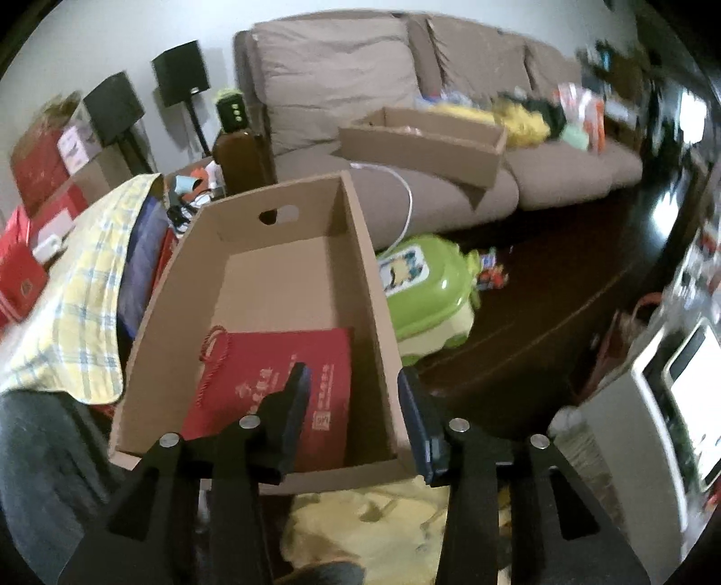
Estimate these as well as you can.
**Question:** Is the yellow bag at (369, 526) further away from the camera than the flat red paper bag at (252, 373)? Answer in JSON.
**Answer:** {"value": true}

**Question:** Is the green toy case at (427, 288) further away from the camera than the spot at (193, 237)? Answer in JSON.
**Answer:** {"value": true}

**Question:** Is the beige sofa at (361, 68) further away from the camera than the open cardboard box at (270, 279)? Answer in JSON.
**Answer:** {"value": true}

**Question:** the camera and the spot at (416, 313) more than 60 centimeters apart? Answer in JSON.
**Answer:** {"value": false}

